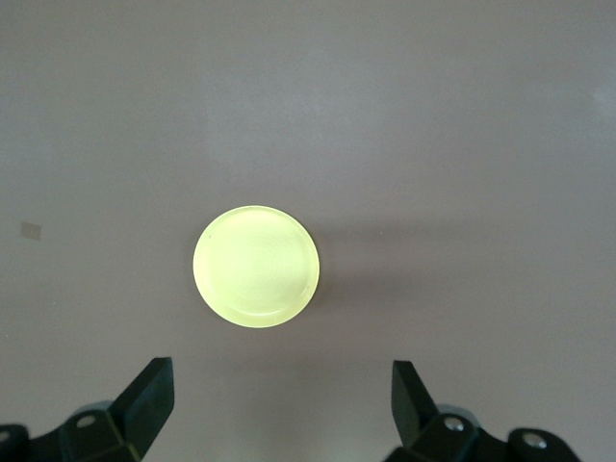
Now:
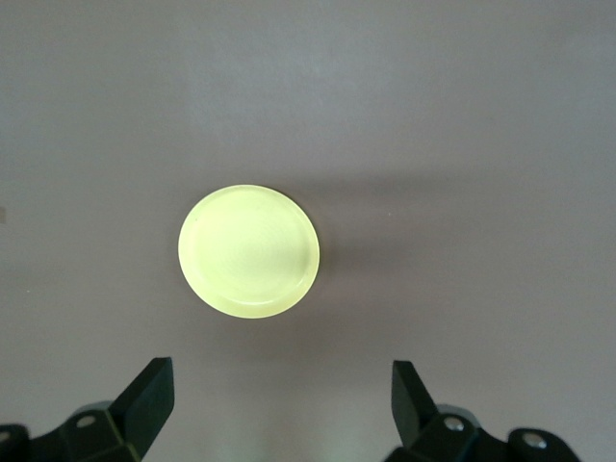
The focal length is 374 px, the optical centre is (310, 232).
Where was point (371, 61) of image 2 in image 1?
[363, 102]
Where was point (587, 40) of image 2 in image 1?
[544, 87]
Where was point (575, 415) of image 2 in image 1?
[561, 427]
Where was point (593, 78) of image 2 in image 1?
[552, 118]
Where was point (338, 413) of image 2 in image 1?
[336, 423]
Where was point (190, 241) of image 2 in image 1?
[203, 256]
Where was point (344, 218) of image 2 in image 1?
[341, 237]
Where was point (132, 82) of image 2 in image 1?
[160, 118]
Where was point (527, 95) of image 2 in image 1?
[498, 131]
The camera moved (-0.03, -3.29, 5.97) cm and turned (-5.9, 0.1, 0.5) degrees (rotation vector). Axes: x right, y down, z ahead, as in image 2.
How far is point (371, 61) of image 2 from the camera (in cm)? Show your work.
Match in image 1: (363, 102)
Lens distortion: small
Corrected for the turn = (363, 102) rotated by (5.9, -0.1, -0.5) degrees = (363, 57)
Parallax in x = 363 - 371 = -8 px, too small to triangulate
Estimated depth: about 44.1 cm
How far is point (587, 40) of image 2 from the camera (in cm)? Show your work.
Match in image 1: (544, 87)
Lens distortion: small
Corrected for the turn = (544, 87) rotated by (5.9, -0.1, -0.5) degrees = (553, 39)
Parallax in x = 553 - 587 = -34 px
Pixels from centre = 553 - 310 = 243 px
Depth = (focal length * move right - pixels from centre * move ahead) / parallax = (374 * (-0.03) - 243 * 5.97) / (-34) = (-11.22 - 1450.71) / (-34) = -1461.93 / (-34) = 43.0 cm
